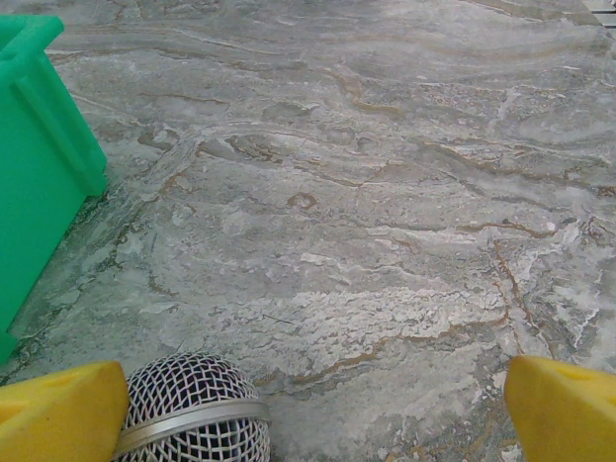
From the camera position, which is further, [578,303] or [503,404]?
[578,303]

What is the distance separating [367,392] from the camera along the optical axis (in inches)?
5.65

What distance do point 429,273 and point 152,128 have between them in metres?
0.189

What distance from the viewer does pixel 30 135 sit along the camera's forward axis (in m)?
0.158

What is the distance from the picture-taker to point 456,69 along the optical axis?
27.4 cm

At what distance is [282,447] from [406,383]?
0.051 meters

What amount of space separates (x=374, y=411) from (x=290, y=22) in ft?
1.015

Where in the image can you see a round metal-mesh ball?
(193,415)

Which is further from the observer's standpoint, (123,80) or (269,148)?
(123,80)

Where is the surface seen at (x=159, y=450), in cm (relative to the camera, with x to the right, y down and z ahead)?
(-3.5, 5.2, 9.1)

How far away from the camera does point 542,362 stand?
0.084m

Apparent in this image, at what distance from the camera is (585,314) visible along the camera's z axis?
0.159 meters

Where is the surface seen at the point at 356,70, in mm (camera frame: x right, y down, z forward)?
(35, -116, 277)

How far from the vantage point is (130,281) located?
17.7cm

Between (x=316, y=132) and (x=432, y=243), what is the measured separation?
101 mm

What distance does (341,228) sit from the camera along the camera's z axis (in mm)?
191

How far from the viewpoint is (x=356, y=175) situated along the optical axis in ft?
0.699

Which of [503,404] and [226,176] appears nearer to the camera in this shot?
[503,404]
